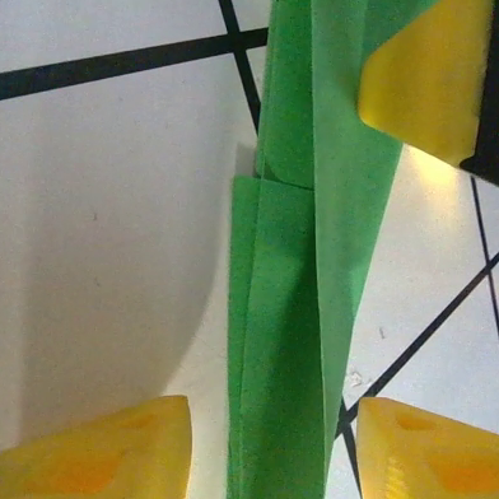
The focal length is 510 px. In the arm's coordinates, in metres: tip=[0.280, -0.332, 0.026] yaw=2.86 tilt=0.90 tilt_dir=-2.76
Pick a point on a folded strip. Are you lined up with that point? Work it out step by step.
Folded strip: at (301, 311)
Going straight down, the gripper lands at: (214, 402)
Error right in the picture ~ 0.022 m
Error up in the picture ~ 0.018 m
Picture right, in the arm's axes = (cos(yaw), sin(yaw)) = (cos(2.86), sin(2.86)) = (-0.961, 0.278)
Picture up, in the arm's axes = (-sin(yaw), cos(yaw)) = (-0.278, -0.961)
Move = error right * picture right + error up * picture up = 0.022 * (-0.961, 0.278) + 0.018 * (-0.278, -0.961) = (-0.026, -0.011) m
Goal = tip + move = (0.280, -0.332) + (-0.026, -0.011) = (0.254, -0.343) m
Distance to move = sqrt((-0.026)**2 + (-0.011)**2) = 0.028 m
Lined up (within 0.02 m)? 0.028 >= 0.02, so no
